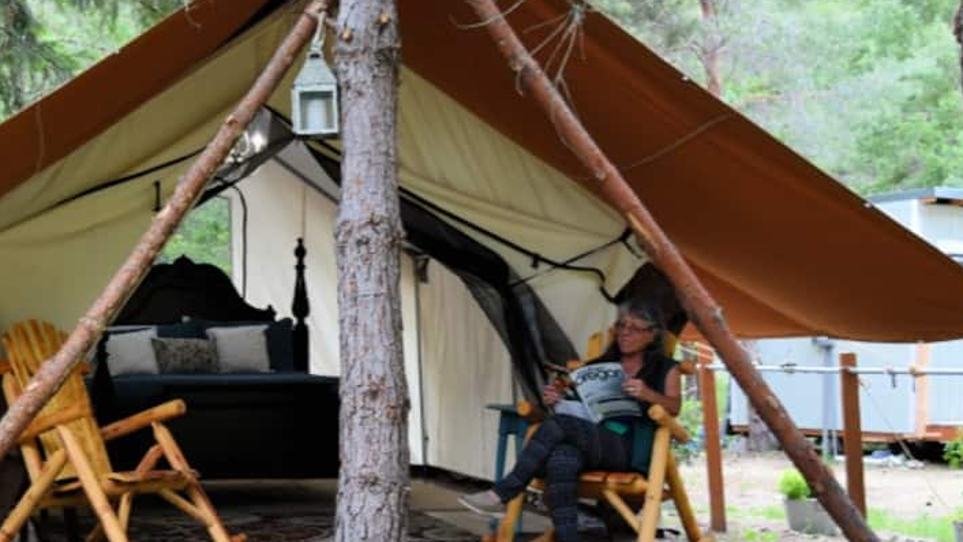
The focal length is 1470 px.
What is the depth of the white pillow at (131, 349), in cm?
746.1
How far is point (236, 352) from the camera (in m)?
7.855
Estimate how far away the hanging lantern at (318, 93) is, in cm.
416.4
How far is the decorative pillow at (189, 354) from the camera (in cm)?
760.5
